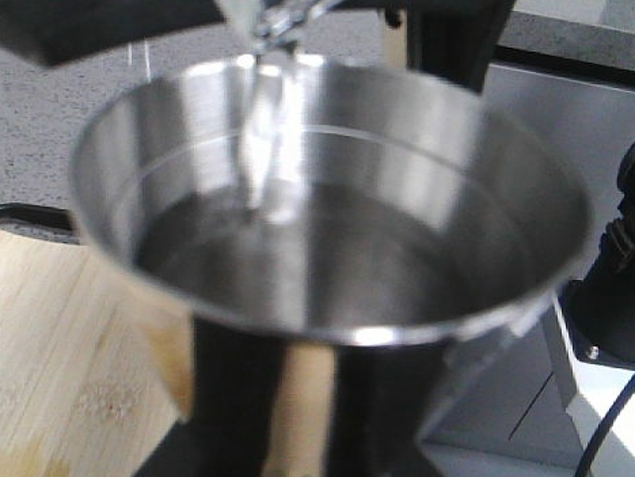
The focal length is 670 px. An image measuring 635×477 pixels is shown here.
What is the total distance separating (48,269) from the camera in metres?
0.285

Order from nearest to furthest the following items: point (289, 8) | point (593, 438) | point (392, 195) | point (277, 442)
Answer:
1. point (277, 442)
2. point (289, 8)
3. point (392, 195)
4. point (593, 438)

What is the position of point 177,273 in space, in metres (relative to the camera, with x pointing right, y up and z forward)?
(-0.022, -0.006, 0.103)

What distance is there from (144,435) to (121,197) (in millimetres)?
167

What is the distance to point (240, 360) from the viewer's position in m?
0.057

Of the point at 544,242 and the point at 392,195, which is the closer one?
the point at 544,242

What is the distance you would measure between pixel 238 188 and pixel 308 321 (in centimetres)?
2.5

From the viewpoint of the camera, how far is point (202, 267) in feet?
0.351

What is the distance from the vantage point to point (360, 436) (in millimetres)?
63

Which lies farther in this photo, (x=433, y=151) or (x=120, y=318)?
(x=120, y=318)

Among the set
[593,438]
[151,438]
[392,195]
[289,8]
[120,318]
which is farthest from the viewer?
[593,438]

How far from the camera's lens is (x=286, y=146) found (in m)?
0.107

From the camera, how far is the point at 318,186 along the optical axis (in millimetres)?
110

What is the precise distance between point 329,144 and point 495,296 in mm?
35

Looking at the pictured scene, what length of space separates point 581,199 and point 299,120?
0.044 m

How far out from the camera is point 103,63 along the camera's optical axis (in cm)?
46.4

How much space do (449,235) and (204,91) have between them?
0.142ft

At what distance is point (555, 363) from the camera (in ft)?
1.616

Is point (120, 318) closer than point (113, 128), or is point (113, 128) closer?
point (113, 128)

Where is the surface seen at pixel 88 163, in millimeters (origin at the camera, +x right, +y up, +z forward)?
(-27, 9, 78)

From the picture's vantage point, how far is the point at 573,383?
0.462 m

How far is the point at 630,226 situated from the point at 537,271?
1.207 feet

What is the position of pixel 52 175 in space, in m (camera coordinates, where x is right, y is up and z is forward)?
(-0.145, 0.034, 0.361)
